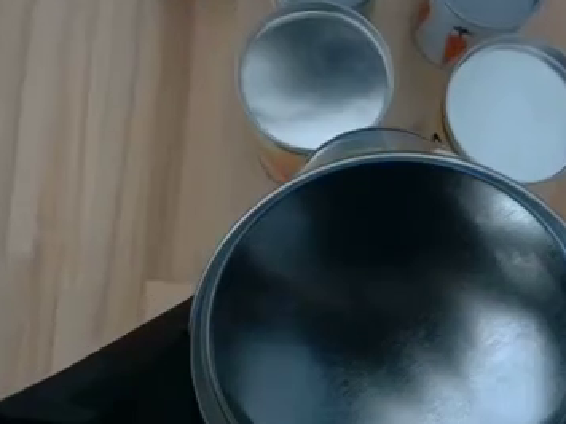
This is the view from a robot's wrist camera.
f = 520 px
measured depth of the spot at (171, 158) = 47.5 centimeters
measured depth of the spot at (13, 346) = 45.2 centimeters
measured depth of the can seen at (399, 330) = 8.4 centimeters
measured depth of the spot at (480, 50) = 22.9 centimeters
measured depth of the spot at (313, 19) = 23.4 centimeters
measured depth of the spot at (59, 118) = 48.6 centimeters
